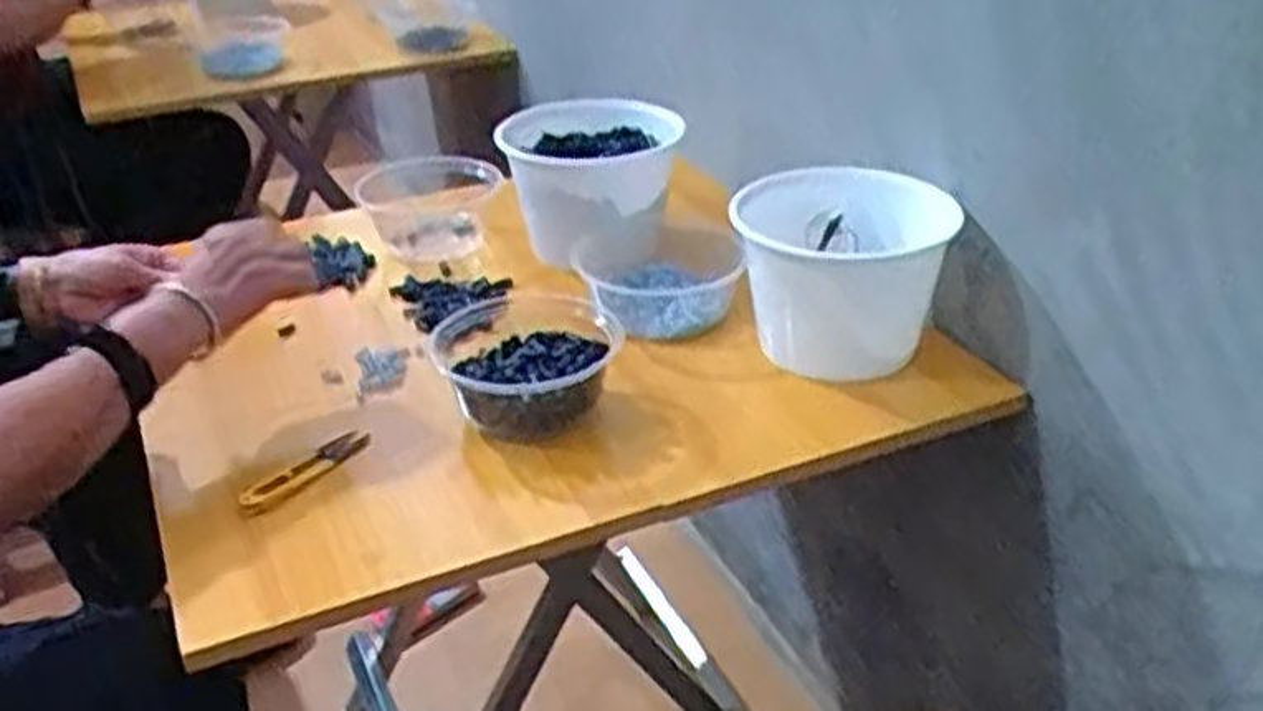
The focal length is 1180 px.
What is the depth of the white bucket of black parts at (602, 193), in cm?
106.5
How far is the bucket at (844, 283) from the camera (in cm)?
90.4
